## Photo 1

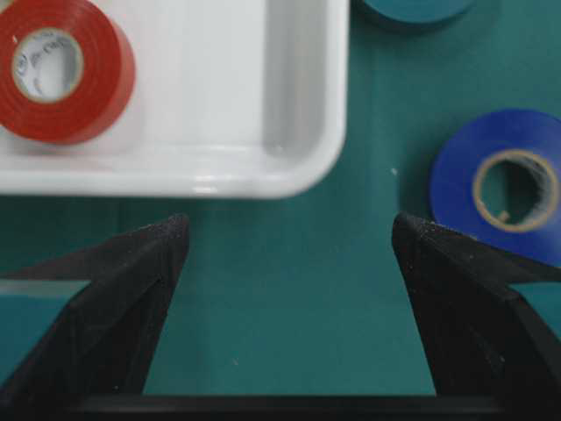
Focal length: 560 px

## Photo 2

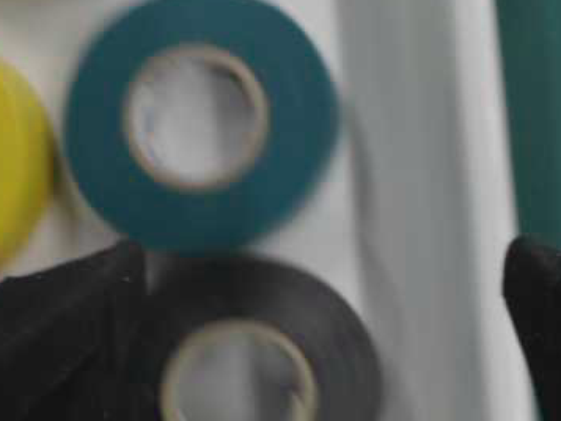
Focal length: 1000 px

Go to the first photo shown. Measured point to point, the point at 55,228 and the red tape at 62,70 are 3.2 inches apart.
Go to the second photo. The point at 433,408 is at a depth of 10.1 inches.
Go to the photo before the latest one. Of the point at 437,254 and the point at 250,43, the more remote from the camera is the point at 250,43.
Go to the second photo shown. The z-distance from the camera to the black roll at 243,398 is 10.6 inches.
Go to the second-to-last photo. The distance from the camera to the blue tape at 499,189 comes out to 10.4 inches.
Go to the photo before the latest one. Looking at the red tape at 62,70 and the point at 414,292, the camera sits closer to the point at 414,292.
